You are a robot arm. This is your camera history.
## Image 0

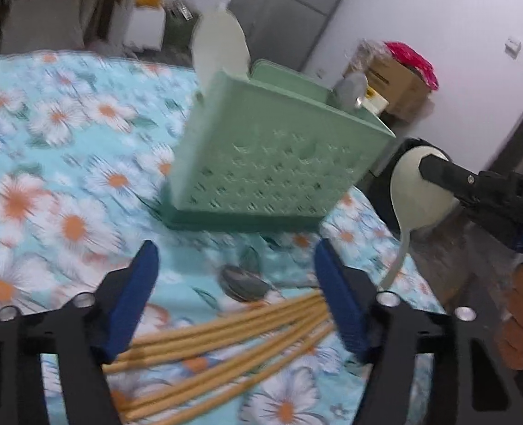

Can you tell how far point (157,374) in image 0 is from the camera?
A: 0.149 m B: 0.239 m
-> A: 0.149 m
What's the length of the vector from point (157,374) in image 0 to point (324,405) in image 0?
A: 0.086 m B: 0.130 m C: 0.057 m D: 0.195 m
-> B: 0.130 m
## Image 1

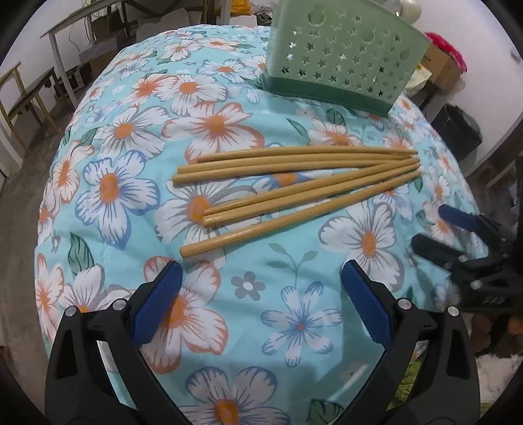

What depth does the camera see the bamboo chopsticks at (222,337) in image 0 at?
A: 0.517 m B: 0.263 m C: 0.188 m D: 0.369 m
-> C: 0.188 m
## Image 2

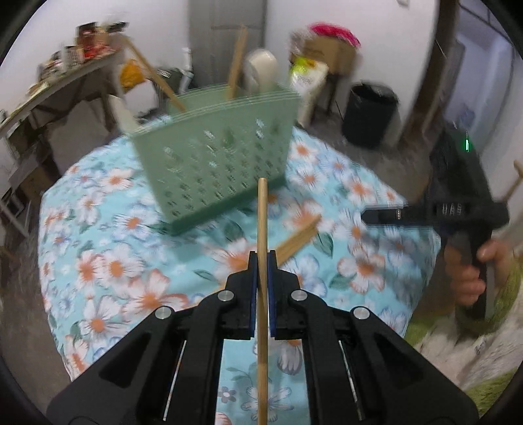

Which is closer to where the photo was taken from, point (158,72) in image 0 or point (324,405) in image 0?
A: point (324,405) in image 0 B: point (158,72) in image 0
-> A: point (324,405) in image 0
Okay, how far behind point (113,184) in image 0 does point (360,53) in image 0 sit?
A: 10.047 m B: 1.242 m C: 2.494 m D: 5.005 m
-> B: 1.242 m
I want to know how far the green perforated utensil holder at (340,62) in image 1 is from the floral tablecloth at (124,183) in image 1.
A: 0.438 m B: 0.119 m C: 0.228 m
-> C: 0.228 m
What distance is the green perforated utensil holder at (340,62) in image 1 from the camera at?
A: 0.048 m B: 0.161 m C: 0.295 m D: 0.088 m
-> B: 0.161 m
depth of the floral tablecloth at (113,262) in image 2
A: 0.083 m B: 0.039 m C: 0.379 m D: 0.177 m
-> D: 0.177 m
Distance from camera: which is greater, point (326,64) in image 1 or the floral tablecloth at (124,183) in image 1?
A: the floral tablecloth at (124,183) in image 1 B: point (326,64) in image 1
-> B: point (326,64) in image 1
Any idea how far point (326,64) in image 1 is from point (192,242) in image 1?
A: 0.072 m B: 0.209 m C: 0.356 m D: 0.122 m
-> B: 0.209 m
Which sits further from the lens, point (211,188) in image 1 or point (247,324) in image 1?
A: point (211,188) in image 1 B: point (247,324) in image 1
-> A: point (211,188) in image 1
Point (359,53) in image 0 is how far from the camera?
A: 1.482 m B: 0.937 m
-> A: 1.482 m
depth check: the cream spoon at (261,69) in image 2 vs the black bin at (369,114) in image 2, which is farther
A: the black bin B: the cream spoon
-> A: the black bin
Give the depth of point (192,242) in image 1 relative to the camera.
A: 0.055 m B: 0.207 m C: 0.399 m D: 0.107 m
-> D: 0.107 m
